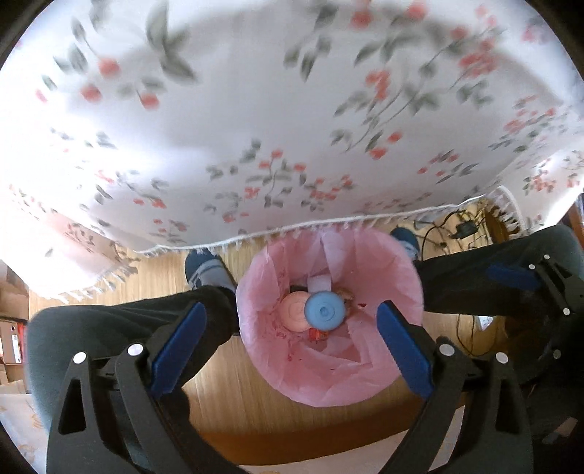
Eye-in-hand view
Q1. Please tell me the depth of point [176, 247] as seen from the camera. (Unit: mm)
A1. About 304mm

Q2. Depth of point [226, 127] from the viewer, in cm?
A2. About 12.1cm

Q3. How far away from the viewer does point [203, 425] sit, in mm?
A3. About 467mm

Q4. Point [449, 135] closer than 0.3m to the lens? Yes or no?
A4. Yes

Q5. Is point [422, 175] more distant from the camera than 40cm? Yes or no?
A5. No

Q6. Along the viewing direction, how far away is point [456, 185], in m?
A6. About 0.212m

